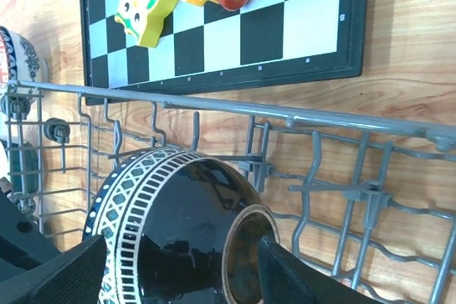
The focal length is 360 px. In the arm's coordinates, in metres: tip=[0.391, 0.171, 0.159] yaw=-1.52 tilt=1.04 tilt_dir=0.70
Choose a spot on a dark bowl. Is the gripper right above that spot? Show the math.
Dark bowl: pixel (181, 218)
Where the gripper would land: (193, 240)
Gap right in the image ≈ -0.006 m
Gap up in the image ≈ 0.008 m
Image right, in the arm's axes = (cos(yaw), sin(yaw)) = (cos(-1.52), sin(-1.52)) = (0.051, -0.999)
Image up, in the arm's axes = (-sin(yaw), cos(yaw)) = (0.999, 0.051)
Move = gap right × image right + gap up × image up = -0.006 × (0.051, -0.999) + 0.008 × (0.999, 0.051) = (0.008, 0.006) m
Target = tip + move = (0.391, 0.171) + (0.008, 0.006) = (0.399, 0.177) m
Length of the move = √(0.008² + 0.006²) = 0.010 m
Lined up (within 0.02 m)? 0.010 < 0.02, so yes
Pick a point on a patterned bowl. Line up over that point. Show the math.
Patterned bowl: pixel (9, 61)
Where the gripper would land: (193, 240)
Gap right in the image ≈ -0.407 m
Gap up in the image ≈ 0.158 m
Image right, in the arm's axes = (cos(yaw), sin(yaw)) = (cos(-1.52), sin(-1.52)) = (0.051, -0.999)
Image up, in the arm's axes = (-sin(yaw), cos(yaw)) = (0.999, 0.051)
Move = gap right × image right + gap up × image up = -0.407 × (0.051, -0.999) + 0.158 × (0.999, 0.051) = (0.137, 0.415) m
Target = tip + move = (0.391, 0.171) + (0.137, 0.415) = (0.528, 0.586) m
Length of the move = √(0.137² + 0.415²) = 0.437 m
Lined up already (within 0.02 m)? 0.437 ≥ 0.02, so no
